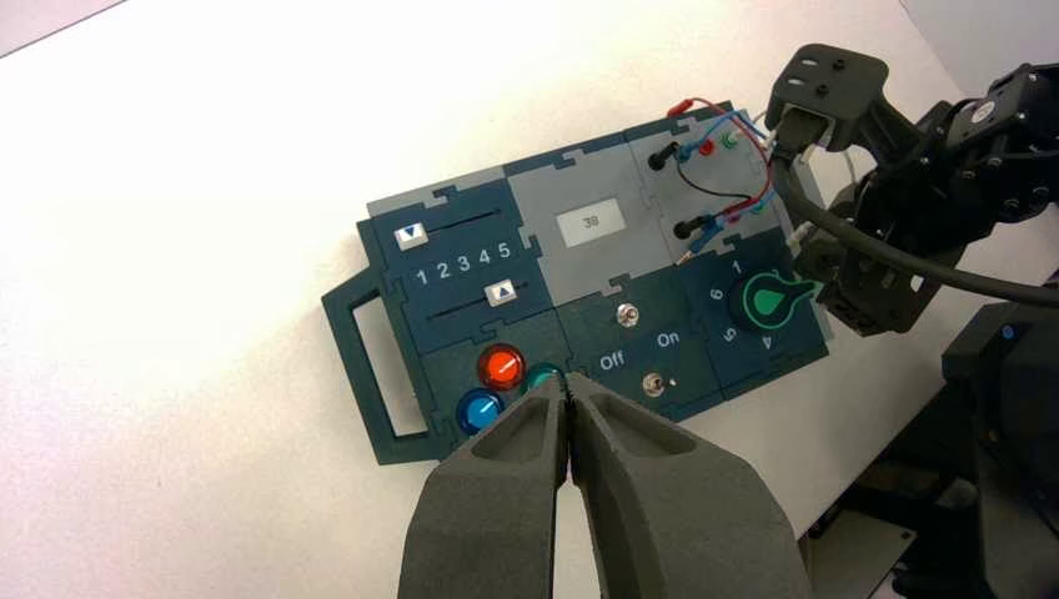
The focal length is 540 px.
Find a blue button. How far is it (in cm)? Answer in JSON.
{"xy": [480, 406], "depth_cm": 35.6}
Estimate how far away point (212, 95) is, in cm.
43.6
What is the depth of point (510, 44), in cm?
49.5
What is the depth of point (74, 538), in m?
0.380
